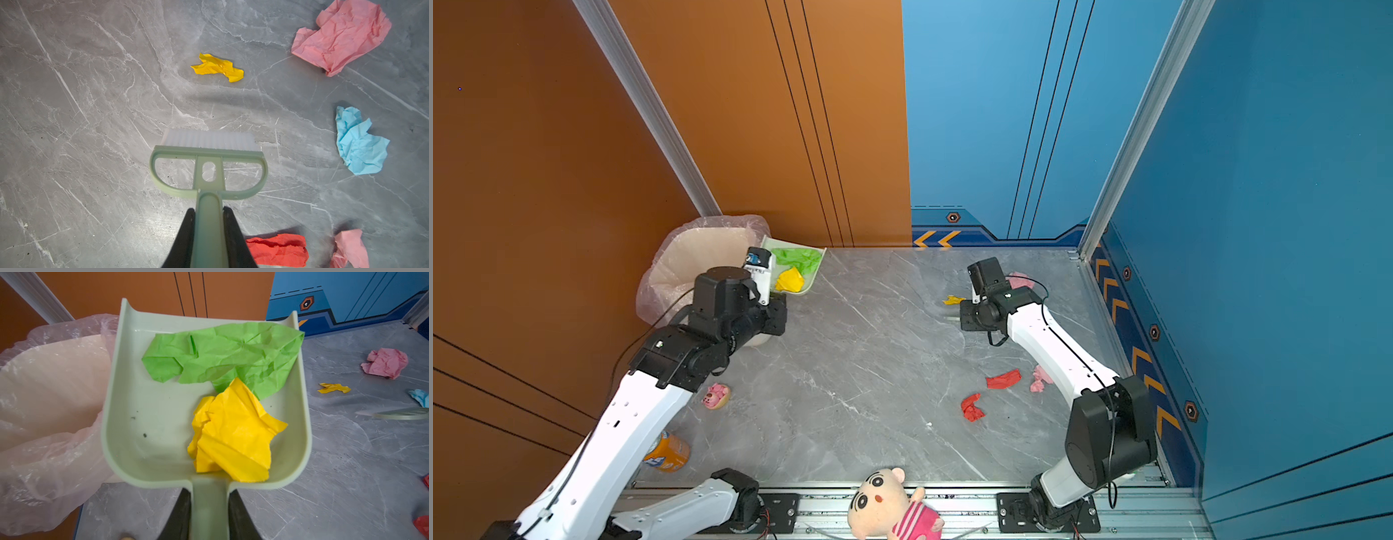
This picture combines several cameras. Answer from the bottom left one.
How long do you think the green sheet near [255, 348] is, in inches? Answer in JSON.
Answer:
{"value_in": 4.2}
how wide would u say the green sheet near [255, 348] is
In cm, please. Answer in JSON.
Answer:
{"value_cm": 5.0}
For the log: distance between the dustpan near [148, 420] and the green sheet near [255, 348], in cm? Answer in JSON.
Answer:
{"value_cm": 9.4}
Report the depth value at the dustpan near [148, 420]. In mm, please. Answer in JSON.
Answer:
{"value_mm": 110}
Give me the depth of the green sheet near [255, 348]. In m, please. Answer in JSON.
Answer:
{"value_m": 0.113}
